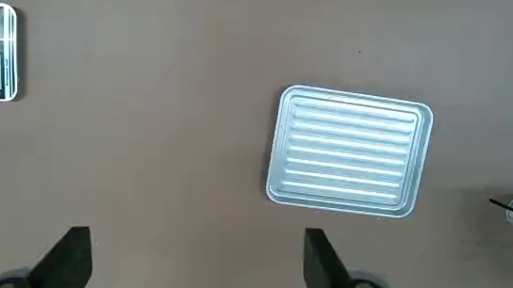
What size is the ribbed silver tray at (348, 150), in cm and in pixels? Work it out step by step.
True size ≈ 25.6 cm
Opposite edges: (273, 142), (423, 163)
Size in the image = √((423 − 273)² + (163 − 142)²) = 151 px
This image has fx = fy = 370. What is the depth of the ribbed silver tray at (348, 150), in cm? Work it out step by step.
Distance = focal length × true size ÷ size in the image = 370 × 25.6 ÷ 151 = 62.7 cm
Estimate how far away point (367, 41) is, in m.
0.591
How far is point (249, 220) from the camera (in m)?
0.623
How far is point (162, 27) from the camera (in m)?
0.577
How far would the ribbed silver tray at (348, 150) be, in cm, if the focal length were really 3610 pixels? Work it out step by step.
Distance = focal length × true size ÷ size in the image = 3610 × 25.6 ÷ 151 = 612.0 cm
